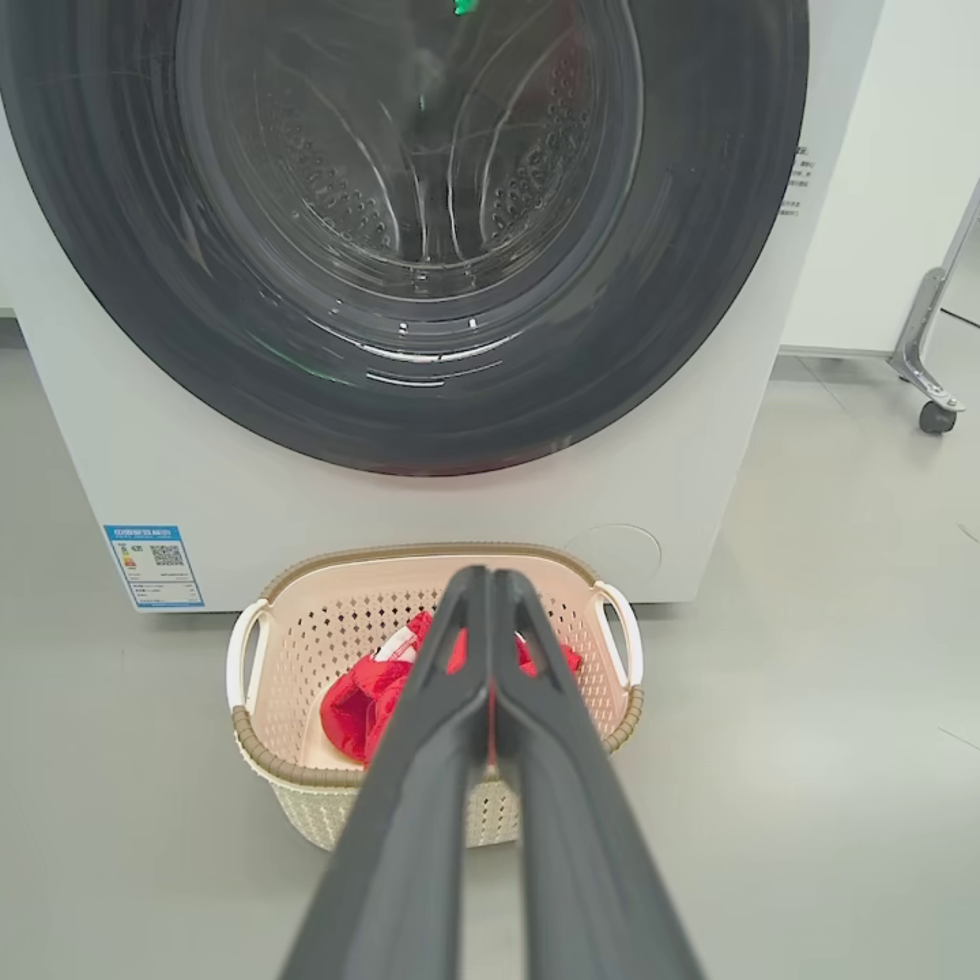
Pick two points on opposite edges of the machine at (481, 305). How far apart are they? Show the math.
Actual size ~ 56.8 cm
Endpoints: (15, 305), (788, 305)
Apparent size = 788 - 15 = 773 px
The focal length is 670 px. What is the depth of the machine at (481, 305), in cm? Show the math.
Distance = focal length * actual size / apparent size = 670 * 56.8 / 773 = 49.2 cm
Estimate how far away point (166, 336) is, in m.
0.455
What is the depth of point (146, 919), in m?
0.459
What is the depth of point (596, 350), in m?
0.477
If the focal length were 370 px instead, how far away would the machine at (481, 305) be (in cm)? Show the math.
Distance = focal length * actual size / apparent size = 370 * 56.8 / 773 = 27.2 cm
